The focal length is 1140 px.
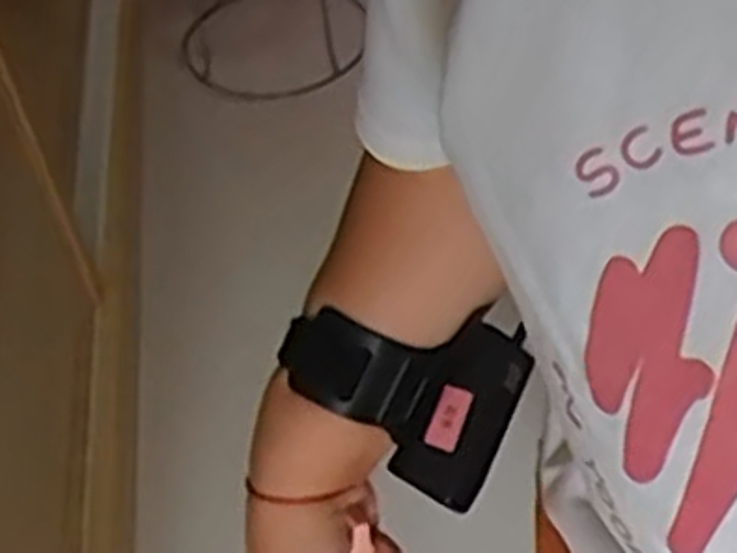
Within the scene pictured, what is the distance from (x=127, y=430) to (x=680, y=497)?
4.471 ft

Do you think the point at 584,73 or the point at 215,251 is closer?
the point at 584,73

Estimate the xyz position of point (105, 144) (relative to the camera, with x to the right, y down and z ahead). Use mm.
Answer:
(-398, -201, 1753)

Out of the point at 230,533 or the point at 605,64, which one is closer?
the point at 605,64

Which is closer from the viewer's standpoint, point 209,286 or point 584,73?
point 584,73

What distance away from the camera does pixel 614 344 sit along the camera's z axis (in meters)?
0.235

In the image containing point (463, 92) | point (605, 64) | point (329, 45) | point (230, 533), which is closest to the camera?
point (605, 64)

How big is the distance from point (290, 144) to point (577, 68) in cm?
173.1

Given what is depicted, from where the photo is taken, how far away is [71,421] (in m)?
1.441

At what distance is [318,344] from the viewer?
465mm

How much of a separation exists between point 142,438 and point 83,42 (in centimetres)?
65.6

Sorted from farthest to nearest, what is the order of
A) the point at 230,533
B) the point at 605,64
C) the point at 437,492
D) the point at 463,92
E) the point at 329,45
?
the point at 329,45 > the point at 230,533 > the point at 437,492 > the point at 463,92 > the point at 605,64

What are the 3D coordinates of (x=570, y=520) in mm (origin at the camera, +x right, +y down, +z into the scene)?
(71, 85, 402)

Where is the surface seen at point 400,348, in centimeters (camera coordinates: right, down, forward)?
(1.3, 2.9, 46.3)

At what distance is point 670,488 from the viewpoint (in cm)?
24.0

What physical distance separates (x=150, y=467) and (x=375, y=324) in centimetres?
117.6

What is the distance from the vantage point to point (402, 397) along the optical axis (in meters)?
0.463

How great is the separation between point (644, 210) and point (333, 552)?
28.3cm

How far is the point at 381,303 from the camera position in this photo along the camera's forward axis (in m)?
0.463

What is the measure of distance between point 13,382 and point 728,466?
1187 mm

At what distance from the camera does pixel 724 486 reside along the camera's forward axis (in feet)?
0.758

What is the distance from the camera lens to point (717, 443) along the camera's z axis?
0.750 ft

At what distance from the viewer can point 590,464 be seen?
0.851ft
